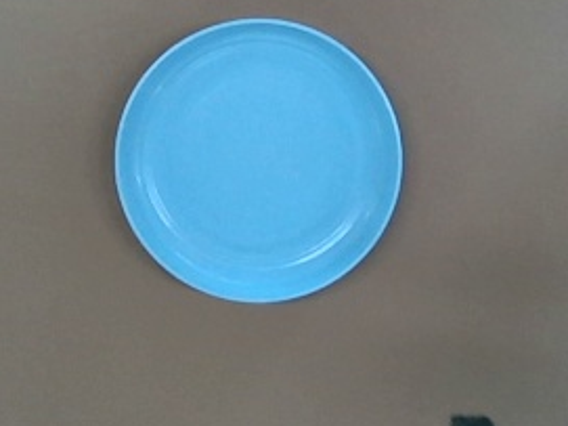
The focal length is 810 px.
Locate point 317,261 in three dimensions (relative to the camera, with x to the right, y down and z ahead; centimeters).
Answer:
(2.4, 3.4, 59.3)

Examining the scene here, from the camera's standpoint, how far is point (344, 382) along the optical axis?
2.036 ft

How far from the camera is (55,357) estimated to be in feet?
2.01

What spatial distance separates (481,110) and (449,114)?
2.3 cm

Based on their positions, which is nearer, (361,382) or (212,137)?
(212,137)

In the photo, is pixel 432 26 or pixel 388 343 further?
pixel 388 343

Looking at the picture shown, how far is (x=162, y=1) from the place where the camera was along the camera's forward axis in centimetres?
55.9

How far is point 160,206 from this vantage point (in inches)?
22.96

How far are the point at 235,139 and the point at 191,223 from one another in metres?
0.07

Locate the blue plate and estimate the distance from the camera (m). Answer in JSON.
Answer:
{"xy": [256, 160], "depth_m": 0.580}

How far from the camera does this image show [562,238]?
599 millimetres

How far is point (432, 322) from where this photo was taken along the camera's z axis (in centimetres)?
61.1

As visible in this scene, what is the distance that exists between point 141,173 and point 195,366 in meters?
0.15

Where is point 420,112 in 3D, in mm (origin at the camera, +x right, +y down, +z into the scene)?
(97, -73, 578)

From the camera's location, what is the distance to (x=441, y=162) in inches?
23.08

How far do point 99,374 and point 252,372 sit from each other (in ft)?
0.38

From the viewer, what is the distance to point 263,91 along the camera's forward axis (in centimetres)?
57.0
